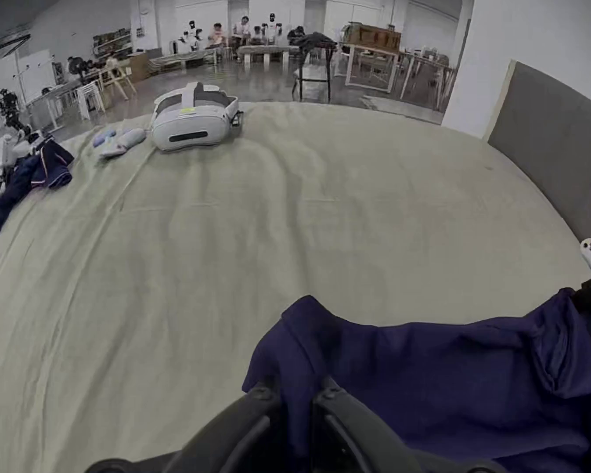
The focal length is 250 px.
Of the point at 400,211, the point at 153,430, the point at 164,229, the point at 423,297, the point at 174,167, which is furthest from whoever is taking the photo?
the point at 174,167

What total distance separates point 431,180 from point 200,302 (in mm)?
436

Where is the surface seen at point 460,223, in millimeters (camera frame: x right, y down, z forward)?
(258, -29, 339)

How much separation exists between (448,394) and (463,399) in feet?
0.05

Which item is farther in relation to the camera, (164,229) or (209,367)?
(164,229)

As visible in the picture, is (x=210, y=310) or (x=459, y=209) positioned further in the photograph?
(x=459, y=209)

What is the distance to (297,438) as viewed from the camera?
0.245 ft

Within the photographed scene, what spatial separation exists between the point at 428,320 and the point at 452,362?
5.6 cm

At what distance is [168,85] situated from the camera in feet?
11.93

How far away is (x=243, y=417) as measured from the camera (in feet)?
0.22

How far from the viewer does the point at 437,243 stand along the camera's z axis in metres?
0.30

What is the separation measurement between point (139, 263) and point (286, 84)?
3.77 metres

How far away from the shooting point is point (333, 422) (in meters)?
0.07

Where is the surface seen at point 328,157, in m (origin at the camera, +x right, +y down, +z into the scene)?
(0.059, -0.145, 0.438)

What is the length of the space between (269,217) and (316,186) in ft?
0.32

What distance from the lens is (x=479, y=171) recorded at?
1.681 feet

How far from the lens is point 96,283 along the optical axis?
0.732 ft

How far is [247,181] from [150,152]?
0.26 m

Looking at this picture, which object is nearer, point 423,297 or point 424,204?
point 423,297

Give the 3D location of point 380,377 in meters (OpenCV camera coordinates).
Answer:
(0.067, 0.107, 0.165)

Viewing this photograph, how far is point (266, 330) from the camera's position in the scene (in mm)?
203

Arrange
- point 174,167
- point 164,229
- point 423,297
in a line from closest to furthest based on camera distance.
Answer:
point 423,297 → point 164,229 → point 174,167

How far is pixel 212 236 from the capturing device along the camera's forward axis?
11.00 inches
